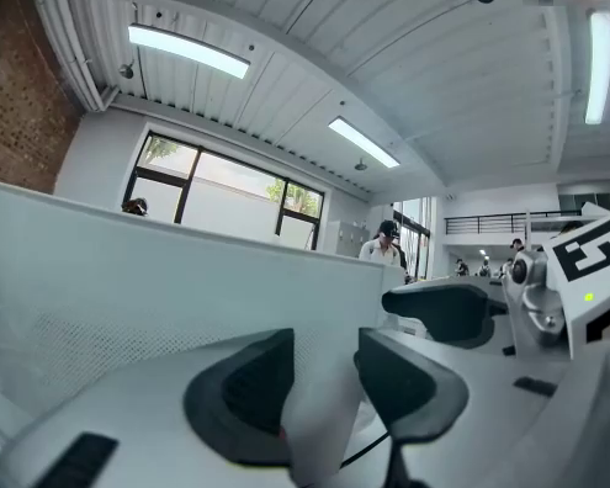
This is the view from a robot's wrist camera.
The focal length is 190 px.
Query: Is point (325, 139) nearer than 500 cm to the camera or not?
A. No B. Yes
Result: B
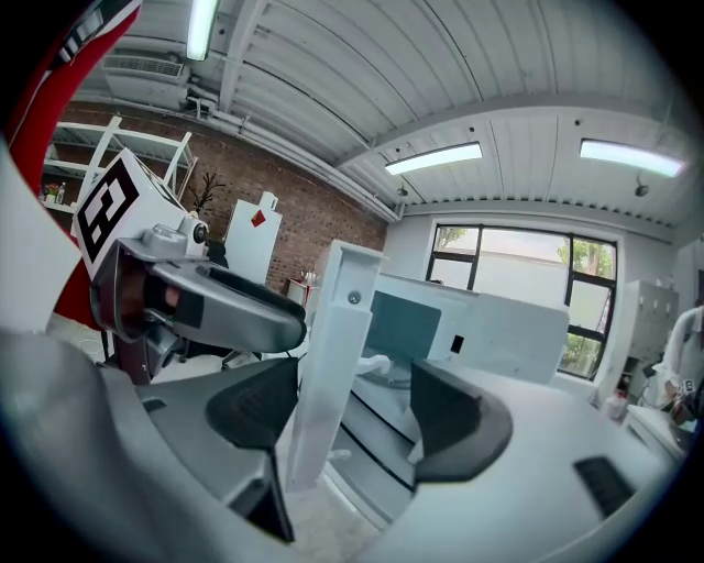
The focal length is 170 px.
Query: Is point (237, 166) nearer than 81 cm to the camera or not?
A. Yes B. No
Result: B
